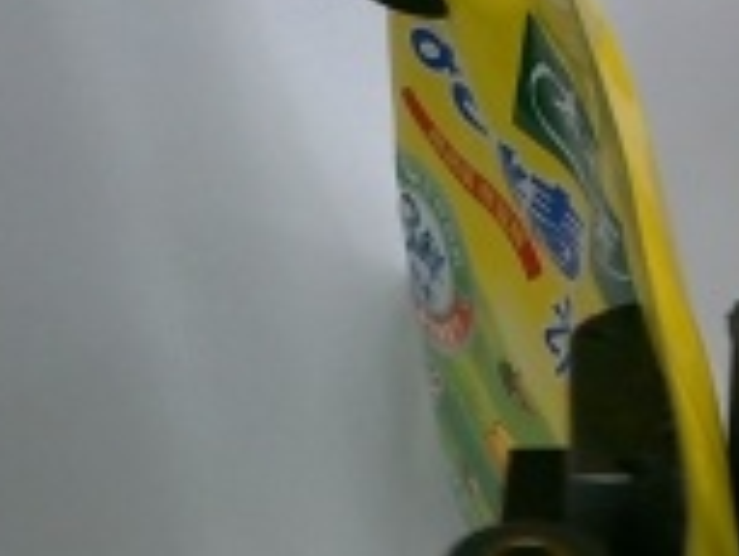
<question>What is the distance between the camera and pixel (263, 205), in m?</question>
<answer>0.291 m</answer>
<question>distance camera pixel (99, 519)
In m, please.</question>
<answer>0.265 m</answer>
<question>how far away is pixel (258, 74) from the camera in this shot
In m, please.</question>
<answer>0.304 m</answer>
